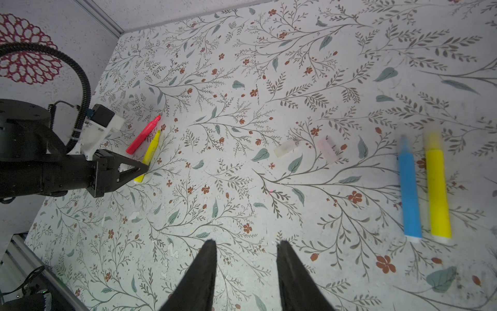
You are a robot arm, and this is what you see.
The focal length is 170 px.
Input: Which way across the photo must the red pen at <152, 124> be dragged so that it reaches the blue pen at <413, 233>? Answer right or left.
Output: right
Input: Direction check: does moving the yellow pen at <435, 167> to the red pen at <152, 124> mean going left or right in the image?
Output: left
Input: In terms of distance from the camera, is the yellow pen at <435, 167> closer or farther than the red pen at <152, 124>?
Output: closer
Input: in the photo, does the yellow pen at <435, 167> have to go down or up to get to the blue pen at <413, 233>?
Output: down
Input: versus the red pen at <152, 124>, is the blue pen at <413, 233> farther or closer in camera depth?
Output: closer
